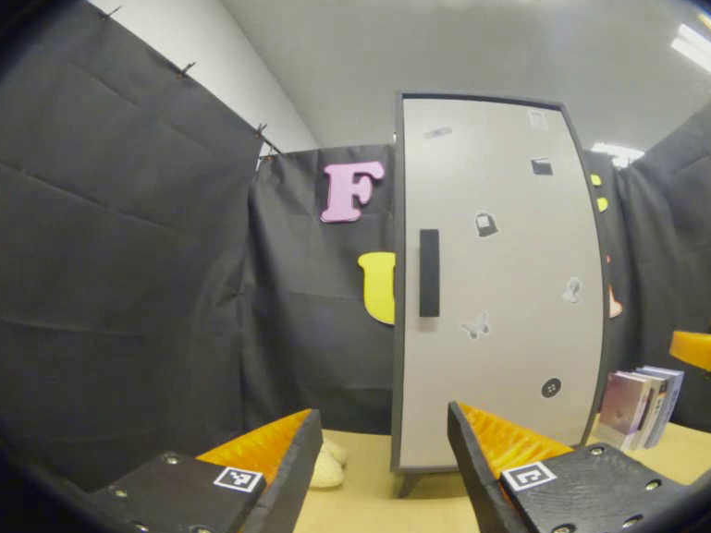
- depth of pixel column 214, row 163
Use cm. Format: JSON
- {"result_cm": 107.8}
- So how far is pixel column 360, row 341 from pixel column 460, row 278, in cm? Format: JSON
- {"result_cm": 65.8}
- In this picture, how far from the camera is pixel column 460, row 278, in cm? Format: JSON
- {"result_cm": 42.6}
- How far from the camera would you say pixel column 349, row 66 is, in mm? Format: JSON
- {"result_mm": 2052}
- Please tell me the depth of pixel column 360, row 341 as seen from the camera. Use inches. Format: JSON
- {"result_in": 39.6}
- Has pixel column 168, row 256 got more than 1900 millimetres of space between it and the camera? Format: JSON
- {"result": false}
